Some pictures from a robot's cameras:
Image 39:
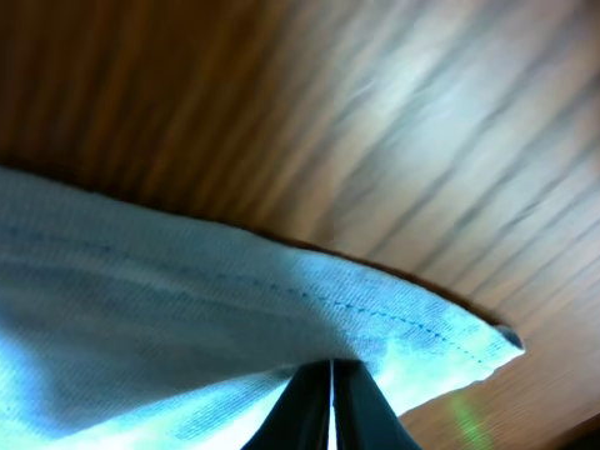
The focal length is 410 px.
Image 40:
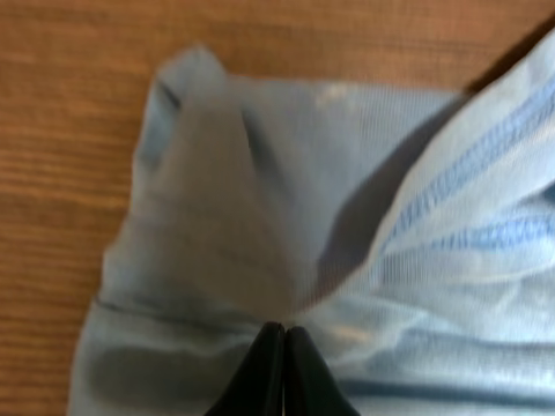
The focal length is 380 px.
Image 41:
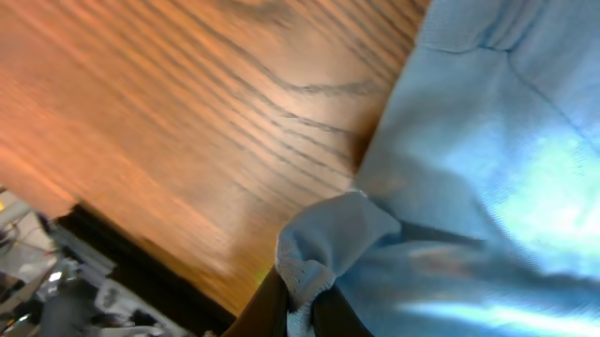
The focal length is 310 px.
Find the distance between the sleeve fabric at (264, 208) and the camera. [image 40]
0.112 m
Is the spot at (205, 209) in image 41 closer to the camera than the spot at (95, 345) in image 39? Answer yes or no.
no
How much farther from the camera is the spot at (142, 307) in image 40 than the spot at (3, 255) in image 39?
0.050 m
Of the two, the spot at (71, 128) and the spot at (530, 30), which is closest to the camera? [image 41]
the spot at (530, 30)
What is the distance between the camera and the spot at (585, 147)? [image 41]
0.087 m
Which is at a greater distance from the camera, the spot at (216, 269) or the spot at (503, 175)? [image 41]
the spot at (216, 269)
